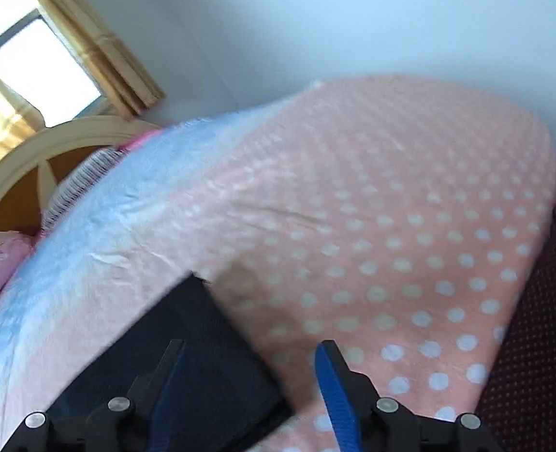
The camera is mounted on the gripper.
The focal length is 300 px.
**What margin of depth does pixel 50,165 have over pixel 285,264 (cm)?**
About 117.7 cm

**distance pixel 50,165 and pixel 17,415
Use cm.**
About 165.4 cm

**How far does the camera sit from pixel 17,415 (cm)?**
About 24.5 cm

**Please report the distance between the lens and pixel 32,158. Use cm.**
About 131.0 cm

